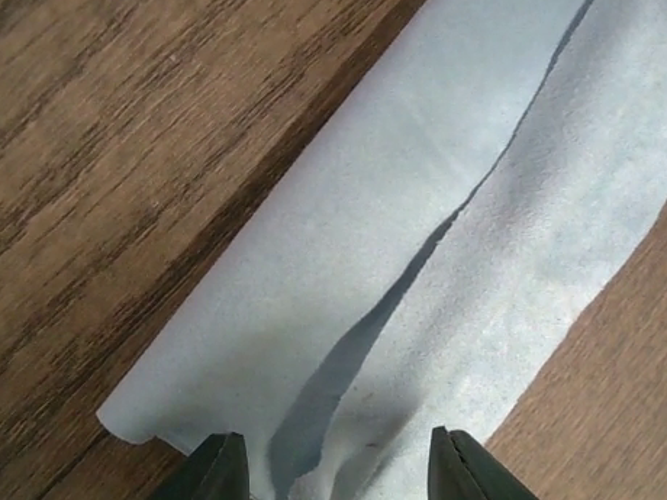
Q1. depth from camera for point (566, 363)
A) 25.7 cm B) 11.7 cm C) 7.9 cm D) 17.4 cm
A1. B

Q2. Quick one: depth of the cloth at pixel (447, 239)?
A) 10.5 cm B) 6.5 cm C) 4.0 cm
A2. A

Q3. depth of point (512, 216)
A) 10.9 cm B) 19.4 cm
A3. A

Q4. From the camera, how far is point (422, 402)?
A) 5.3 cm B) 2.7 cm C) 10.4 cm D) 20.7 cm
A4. C

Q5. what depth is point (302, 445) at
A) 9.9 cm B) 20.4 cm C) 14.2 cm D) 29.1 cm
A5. A

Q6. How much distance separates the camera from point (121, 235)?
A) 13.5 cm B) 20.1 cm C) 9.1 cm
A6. C

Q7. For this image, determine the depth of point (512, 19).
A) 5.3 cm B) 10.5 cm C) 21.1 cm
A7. B

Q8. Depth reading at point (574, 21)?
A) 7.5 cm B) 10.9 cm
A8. B

